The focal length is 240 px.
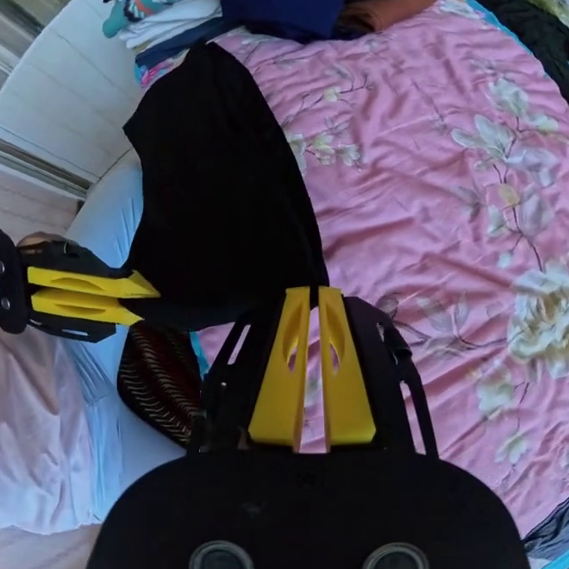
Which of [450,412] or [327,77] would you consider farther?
[327,77]

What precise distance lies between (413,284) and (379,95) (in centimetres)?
31.9

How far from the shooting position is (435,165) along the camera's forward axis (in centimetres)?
28.5

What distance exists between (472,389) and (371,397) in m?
0.301

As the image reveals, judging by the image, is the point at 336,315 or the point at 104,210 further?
the point at 104,210

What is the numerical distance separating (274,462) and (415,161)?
38.3cm

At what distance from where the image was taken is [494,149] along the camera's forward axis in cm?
25.6

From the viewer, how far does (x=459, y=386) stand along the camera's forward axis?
24.6 centimetres

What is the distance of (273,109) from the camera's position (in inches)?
13.89

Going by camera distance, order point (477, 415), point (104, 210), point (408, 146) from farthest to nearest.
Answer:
point (104, 210) → point (408, 146) → point (477, 415)

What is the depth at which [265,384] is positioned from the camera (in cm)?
7.2

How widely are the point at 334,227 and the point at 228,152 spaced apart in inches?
7.86

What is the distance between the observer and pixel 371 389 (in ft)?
0.218

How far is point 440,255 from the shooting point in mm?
277

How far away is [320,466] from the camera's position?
0.147 ft

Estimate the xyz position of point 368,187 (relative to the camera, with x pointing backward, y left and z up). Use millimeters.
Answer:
(-303, -114, 135)

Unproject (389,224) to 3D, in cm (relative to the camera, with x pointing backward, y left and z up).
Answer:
(-29.4, -13.8, 8.0)

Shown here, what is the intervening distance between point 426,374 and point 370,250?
17.9 centimetres

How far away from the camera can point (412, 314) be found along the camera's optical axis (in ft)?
0.909

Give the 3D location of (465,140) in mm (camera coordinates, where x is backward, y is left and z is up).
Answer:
(-272, -279, 232)

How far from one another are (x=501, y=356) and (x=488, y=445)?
0.135 metres

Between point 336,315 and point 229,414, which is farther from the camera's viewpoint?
point 336,315

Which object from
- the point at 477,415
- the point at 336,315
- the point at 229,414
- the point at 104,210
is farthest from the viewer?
the point at 104,210
